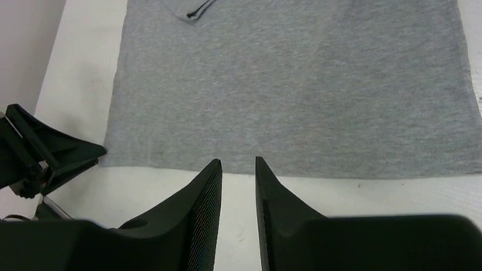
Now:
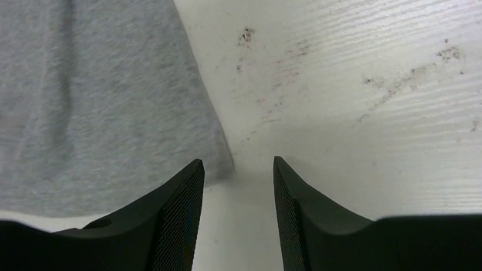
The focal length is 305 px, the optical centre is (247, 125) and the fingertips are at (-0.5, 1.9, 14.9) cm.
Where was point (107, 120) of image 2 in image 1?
[355, 99]
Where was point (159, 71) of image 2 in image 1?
[428, 69]
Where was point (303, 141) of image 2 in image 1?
out of view
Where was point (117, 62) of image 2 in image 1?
[384, 55]
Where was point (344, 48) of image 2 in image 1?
out of view
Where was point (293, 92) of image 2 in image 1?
out of view
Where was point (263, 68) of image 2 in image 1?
out of view
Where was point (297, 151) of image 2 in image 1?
out of view
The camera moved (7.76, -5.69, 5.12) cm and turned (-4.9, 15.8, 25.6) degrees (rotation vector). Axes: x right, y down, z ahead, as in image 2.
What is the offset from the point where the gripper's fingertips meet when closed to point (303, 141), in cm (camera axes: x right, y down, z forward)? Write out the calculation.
Match in image 1: out of view, so can't triangulate
Depth by eye ≈ 16.1 cm
Right of the camera = (x - centre x) × depth / focal length = (303 - 247) × 16.1 / 305 = 3.0 cm
Down from the camera = (y - centre y) × depth / focal length = (141 - 125) × 16.1 / 305 = 0.8 cm
From the fingertips = (right, down, depth) - fingertips = (3.0, 0.8, 16.1) - (-0.5, 1.9, 14.9) = (3.5, -1.1, 1.2) cm
Would the fingertips close on that exact spot? no
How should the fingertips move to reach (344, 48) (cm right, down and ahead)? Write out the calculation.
Match in image 1: out of view, so can't triangulate
Depth by eye ≈ 14.9 cm
Right of the camera = (x - centre x) × depth / focal length = (344 - 247) × 14.9 / 305 = 4.7 cm
Down from the camera = (y - centre y) × depth / focal length = (48 - 125) × 14.9 / 305 = -3.8 cm
From the fingertips = (right, down, depth) - fingertips = (4.7, -3.8, 14.9) - (-0.5, 1.9, 14.9) = (5.2, -5.7, 0.0) cm
Would the fingertips close on that exact spot? no
